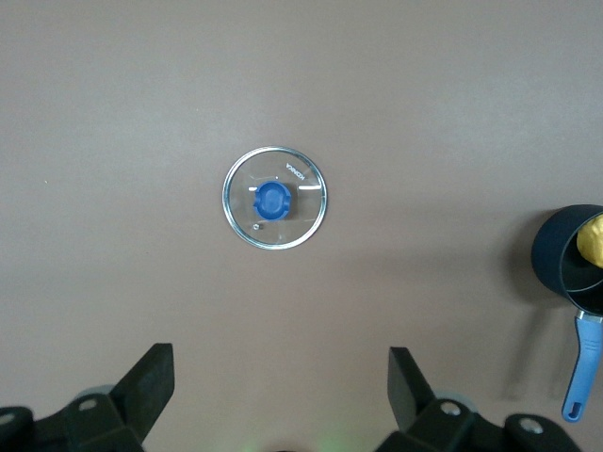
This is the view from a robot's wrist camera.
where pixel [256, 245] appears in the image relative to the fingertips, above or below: above
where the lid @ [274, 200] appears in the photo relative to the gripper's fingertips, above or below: above
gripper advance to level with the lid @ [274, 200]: 40 centimetres
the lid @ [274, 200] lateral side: left
